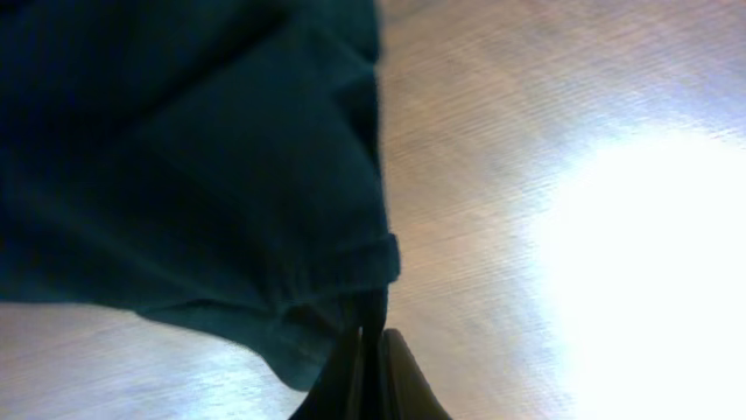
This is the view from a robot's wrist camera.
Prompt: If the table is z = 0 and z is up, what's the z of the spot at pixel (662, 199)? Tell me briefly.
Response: Measured up from the table, the spot at pixel (662, 199) is at 0.0 in.

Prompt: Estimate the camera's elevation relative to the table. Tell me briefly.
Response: The camera is 6.0 in above the table.

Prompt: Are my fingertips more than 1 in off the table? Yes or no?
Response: Yes.

